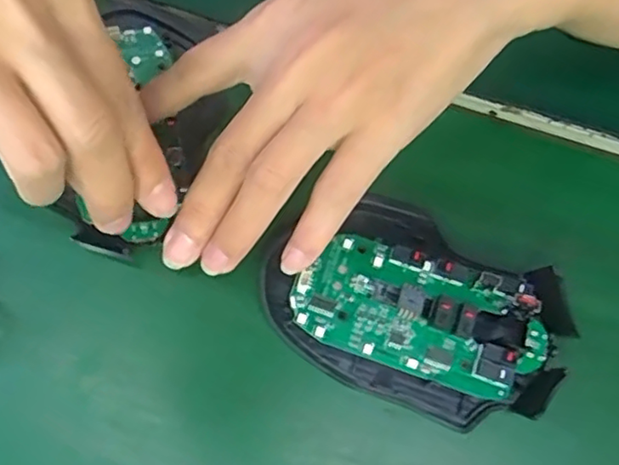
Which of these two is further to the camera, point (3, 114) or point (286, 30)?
point (286, 30)

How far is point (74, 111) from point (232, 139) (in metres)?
0.06

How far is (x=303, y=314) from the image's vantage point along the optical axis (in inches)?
9.38

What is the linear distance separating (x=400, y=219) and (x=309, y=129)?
7.5 cm

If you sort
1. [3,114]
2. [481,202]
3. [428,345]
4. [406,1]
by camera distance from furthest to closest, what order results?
[481,202]
[428,345]
[406,1]
[3,114]

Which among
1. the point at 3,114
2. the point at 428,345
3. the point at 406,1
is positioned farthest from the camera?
the point at 428,345

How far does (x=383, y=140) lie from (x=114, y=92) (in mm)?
91

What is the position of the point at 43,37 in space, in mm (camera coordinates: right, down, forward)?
(-75, -55, 166)

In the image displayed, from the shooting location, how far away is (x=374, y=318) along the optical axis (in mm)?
243

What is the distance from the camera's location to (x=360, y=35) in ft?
0.65

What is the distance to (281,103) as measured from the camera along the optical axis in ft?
0.68

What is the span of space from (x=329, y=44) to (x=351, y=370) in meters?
0.12

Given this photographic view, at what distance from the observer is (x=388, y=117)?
0.680 ft

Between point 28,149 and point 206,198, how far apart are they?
7.0 centimetres

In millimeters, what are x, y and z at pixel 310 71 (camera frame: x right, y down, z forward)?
(0, -53, 201)

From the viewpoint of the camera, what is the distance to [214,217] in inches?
8.88

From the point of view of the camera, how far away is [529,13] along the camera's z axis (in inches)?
8.08

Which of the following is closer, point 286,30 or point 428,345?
point 286,30

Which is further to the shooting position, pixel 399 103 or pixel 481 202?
pixel 481 202

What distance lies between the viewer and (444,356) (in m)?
0.24

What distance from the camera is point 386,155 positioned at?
0.21m

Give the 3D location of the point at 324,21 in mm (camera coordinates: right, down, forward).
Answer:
(5, -69, 202)

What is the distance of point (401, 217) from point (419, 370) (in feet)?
0.21
